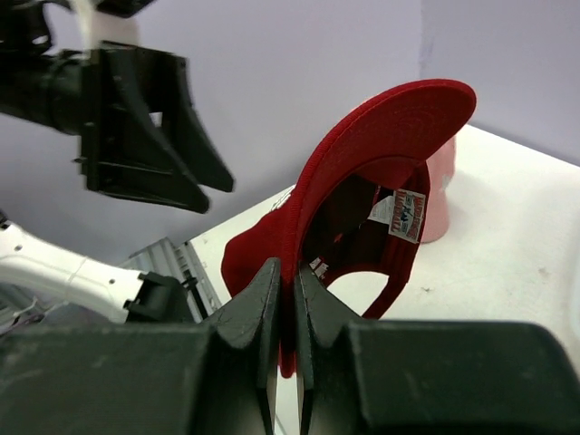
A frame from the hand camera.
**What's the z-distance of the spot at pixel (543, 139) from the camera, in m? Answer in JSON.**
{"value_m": 0.712}

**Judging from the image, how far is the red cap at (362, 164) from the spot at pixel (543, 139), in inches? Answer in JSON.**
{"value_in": 28.9}

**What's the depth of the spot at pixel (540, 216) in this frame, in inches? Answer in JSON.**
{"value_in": 23.8}

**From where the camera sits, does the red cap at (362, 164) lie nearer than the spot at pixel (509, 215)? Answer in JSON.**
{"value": true}

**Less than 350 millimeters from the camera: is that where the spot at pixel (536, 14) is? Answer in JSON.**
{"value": false}

